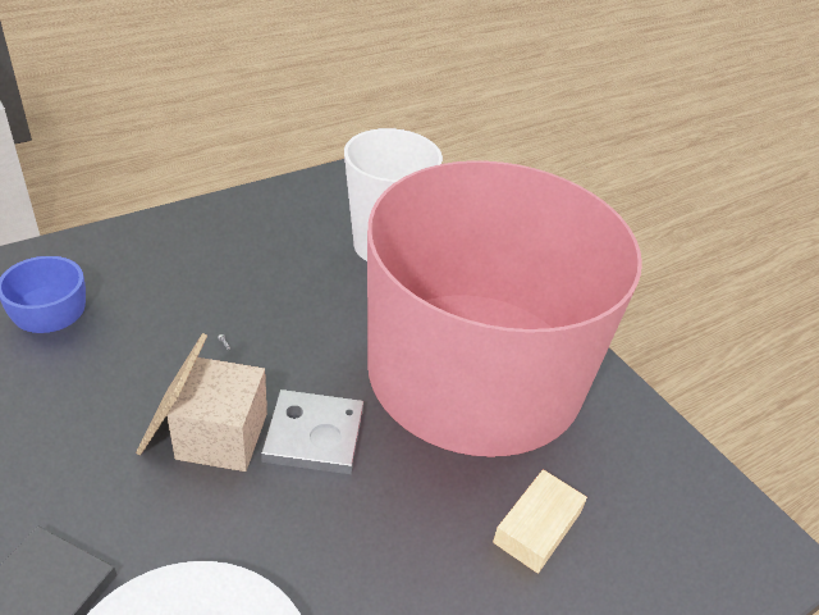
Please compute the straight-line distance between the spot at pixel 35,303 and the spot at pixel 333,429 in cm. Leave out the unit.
29.2
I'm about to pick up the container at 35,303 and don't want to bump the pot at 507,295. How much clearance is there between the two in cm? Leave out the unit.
24.3
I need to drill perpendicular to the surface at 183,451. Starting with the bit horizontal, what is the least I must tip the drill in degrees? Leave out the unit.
0
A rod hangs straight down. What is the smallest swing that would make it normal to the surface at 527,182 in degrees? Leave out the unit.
87
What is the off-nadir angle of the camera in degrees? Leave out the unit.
48
